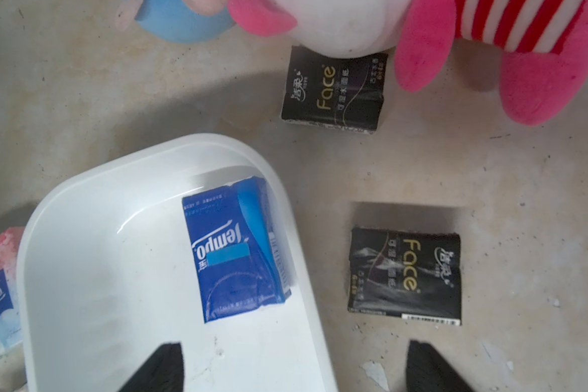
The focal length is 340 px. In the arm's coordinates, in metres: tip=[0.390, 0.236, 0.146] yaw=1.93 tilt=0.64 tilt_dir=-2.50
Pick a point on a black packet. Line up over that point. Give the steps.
Black packet: pixel (334, 88)
Spot straight below the gripper: (321, 285)
Offset right in the picture ~ 0.012 m
Offset up in the picture ~ 0.115 m
Picture right, in the arm's axes = (cos(yaw), sin(yaw)) = (cos(1.93), sin(1.93)) = (-0.352, 0.936)
Picture up, in the arm's axes = (-sin(yaw), cos(yaw)) = (-0.936, -0.352)
Move = offset right * picture right + offset up * picture up = 0.012 * (-0.352, 0.936) + 0.115 * (-0.936, -0.352) = (-0.112, -0.029) m
Goal = tip + move = (0.390, 0.236) + (-0.112, -0.029) = (0.278, 0.207) m
Distance to move = sqrt((-0.112)**2 + (-0.029)**2) = 0.116 m
Lined up before the move (within 0.02 m)? 0.116 >= 0.02, so no
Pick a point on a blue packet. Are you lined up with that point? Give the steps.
Blue packet: pixel (240, 272)
Spot straight below the gripper: (321, 285)
Offset right in the picture ~ -0.043 m
Offset up in the picture ~ 0.011 m
Picture right, in the arm's axes = (cos(yaw), sin(yaw)) = (cos(1.93), sin(1.93)) = (-0.352, 0.936)
Picture up, in the arm's axes = (-sin(yaw), cos(yaw)) = (-0.936, -0.352)
Move = offset right * picture right + offset up * picture up = -0.043 * (-0.352, 0.936) + 0.011 * (-0.936, -0.352) = (0.005, -0.044) m
Goal = tip + move = (0.390, 0.236) + (0.005, -0.044) = (0.395, 0.192) m
Distance to move = sqrt(0.005**2 + (-0.044)**2) = 0.044 m
Lined up (within 0.02 m)? 0.044 >= 0.02, so no
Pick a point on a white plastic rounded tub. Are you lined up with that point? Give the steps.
White plastic rounded tub: pixel (106, 270)
Spot straight below the gripper: (321, 285)
Offset right in the picture ~ -0.152 m
Offset up in the picture ~ 0.005 m
Picture right, in the arm's axes = (cos(yaw), sin(yaw)) = (cos(1.93), sin(1.93)) = (-0.352, 0.936)
Picture up, in the arm's axes = (-sin(yaw), cos(yaw)) = (-0.936, -0.352)
Move = offset right * picture right + offset up * picture up = -0.152 * (-0.352, 0.936) + 0.005 * (-0.936, -0.352) = (0.049, -0.144) m
Goal = tip + move = (0.390, 0.236) + (0.049, -0.144) = (0.439, 0.092) m
Distance to move = sqrt(0.049**2 + (-0.144)**2) = 0.152 m
Lined up (within 0.02 m)? 0.152 >= 0.02, so no
